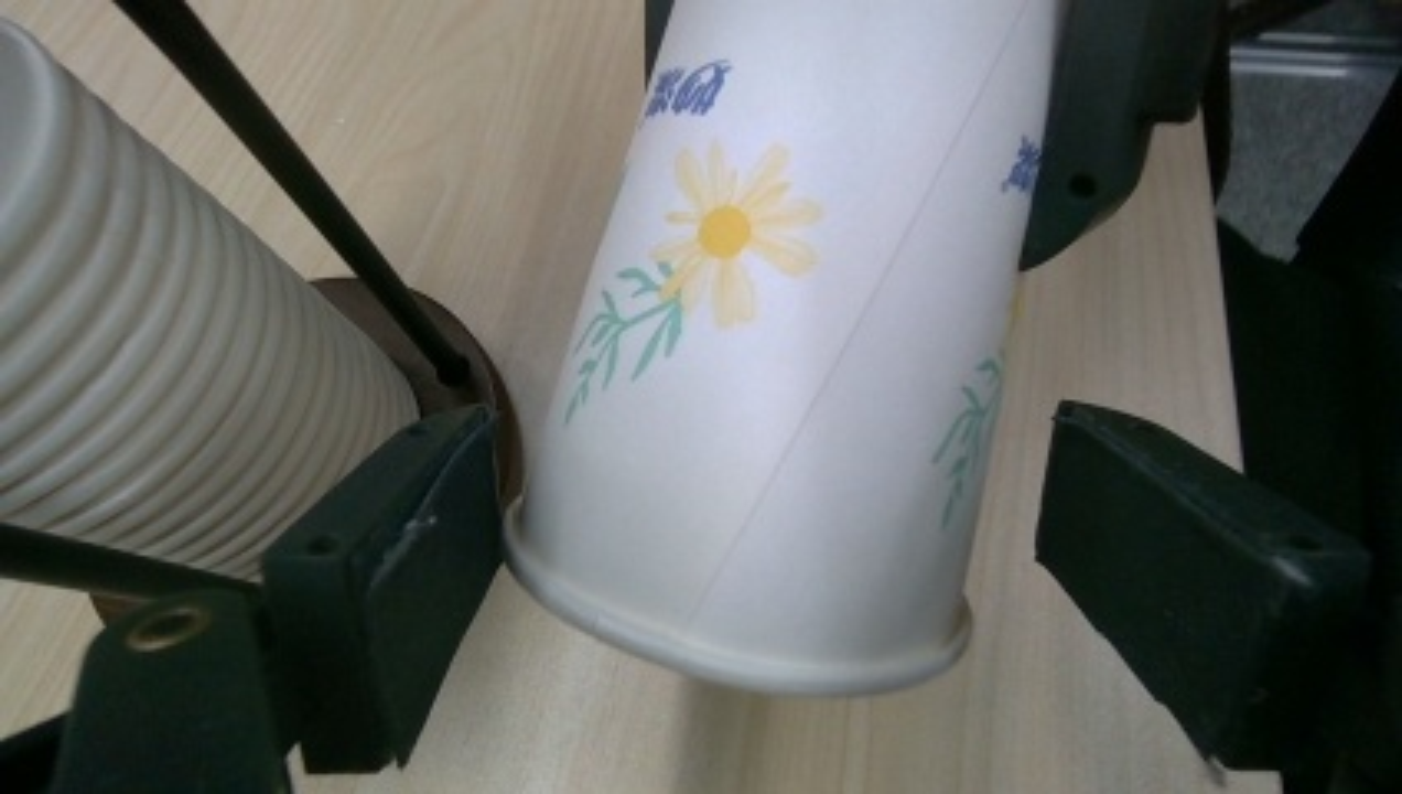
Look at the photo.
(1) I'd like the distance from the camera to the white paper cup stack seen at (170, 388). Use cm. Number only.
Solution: 10.7
